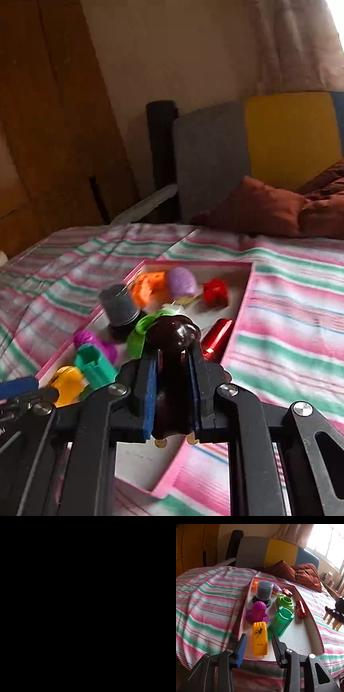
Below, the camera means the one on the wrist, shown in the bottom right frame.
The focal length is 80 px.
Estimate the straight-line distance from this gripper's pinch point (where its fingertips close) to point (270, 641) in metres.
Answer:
0.043

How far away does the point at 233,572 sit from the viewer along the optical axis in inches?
15.88

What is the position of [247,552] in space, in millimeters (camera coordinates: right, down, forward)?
(-150, -703, 824)

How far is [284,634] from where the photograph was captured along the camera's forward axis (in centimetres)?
17.1

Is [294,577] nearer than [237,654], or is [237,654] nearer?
[237,654]

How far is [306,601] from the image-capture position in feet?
1.031

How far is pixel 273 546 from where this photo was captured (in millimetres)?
754

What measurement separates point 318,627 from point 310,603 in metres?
0.146

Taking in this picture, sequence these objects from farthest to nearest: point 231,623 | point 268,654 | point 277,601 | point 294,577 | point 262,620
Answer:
point 294,577
point 277,601
point 262,620
point 231,623
point 268,654

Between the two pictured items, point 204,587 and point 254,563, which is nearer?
point 204,587

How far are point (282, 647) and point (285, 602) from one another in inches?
5.23

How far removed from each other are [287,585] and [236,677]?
35.7cm

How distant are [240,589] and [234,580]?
0.091 m

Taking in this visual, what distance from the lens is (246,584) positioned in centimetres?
31.3

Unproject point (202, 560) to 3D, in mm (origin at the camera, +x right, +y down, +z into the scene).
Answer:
(-799, -699, 745)

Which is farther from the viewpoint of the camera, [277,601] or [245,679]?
[277,601]

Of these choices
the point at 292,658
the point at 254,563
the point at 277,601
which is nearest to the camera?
the point at 292,658

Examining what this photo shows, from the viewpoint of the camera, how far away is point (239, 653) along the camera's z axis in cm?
7.2

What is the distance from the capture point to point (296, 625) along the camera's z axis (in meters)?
0.195

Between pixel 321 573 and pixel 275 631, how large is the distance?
1.591 meters

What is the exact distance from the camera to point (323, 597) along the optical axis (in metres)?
0.442

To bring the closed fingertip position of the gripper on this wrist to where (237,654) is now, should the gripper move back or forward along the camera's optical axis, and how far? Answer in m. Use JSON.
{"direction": "back", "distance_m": 0.060}

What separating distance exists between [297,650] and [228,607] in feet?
0.675

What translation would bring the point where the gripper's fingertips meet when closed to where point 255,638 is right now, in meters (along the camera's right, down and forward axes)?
(-0.005, 0.005, -0.006)

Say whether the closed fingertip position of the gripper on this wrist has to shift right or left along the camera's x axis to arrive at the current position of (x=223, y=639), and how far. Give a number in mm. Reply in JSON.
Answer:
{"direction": "left", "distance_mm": 71}

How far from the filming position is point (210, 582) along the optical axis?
288 mm

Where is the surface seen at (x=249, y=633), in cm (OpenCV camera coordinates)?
(-2.2, 5.3, 15.8)
